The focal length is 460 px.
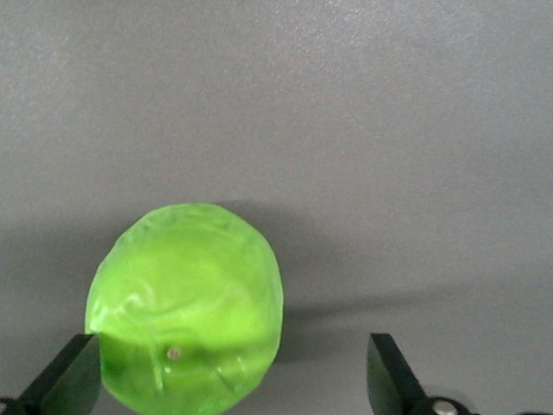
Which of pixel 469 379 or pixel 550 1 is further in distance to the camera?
pixel 469 379

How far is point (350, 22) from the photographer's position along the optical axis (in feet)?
0.64

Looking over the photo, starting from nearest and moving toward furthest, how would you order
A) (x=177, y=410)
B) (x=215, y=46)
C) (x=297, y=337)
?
(x=177, y=410) < (x=215, y=46) < (x=297, y=337)

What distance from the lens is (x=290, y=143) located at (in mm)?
202

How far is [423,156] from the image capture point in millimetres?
206

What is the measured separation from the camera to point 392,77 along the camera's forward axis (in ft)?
0.66

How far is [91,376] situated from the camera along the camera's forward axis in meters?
0.14

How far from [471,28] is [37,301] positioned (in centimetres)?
23.0

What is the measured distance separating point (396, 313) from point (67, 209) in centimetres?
15.8

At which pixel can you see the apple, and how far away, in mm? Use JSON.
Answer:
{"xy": [186, 327], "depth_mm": 135}

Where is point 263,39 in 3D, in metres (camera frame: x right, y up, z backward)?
(-0.006, 0.073, -0.194)

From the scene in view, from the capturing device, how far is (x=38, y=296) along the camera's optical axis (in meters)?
0.20

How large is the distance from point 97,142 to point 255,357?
0.12 metres

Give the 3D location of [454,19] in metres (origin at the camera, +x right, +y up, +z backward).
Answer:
(0.077, 0.082, -0.198)

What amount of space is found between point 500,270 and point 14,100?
0.23m

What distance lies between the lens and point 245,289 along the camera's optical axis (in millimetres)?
144

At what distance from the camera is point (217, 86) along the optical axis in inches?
7.70

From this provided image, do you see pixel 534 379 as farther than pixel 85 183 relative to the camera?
Yes
